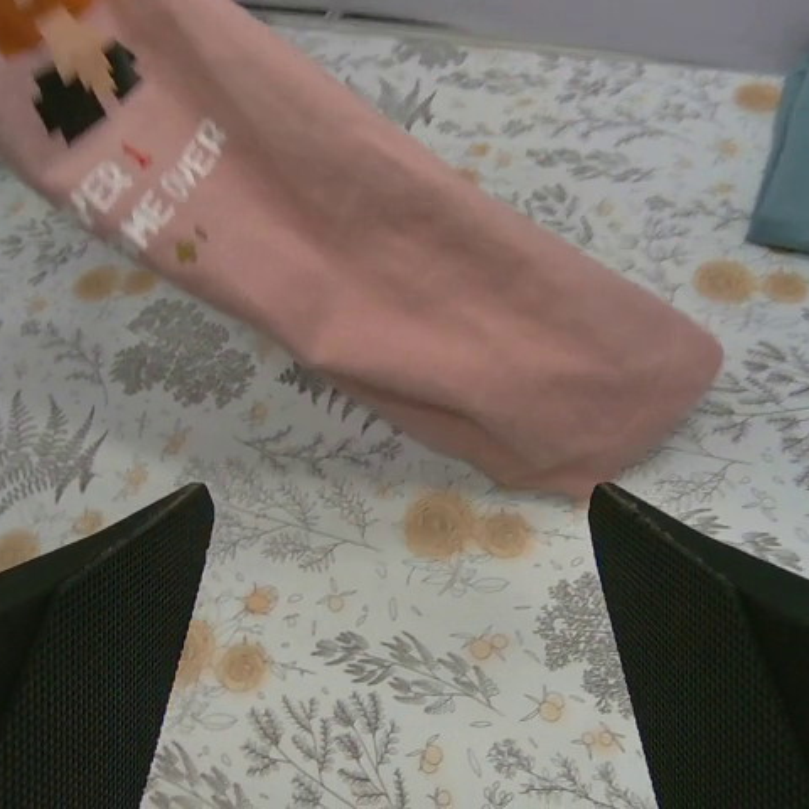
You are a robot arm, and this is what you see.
Question: Relative distance to fingertips: is the floral cloth near (401, 644) or the pink cloth near (253, 181) closer?
Answer: the pink cloth

